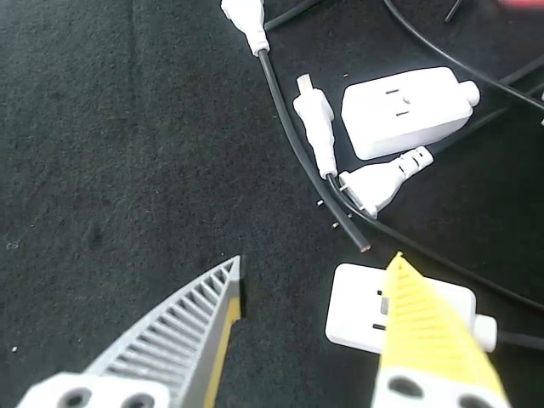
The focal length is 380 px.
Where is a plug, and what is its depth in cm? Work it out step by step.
Position in the image: (312, 108)
Endpoints: (306, 130), (332, 120)
Apparent size = √((332 - 306)² + (130 - 120)²) = 28 px
Physical size ≈ 1.3 cm
Distance from the camera = focal length · physical size / apparent size = 380 · 1.3 / 28 = 17.6 cm
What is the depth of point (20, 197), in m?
0.207
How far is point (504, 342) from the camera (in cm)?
13.9
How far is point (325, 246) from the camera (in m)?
0.165
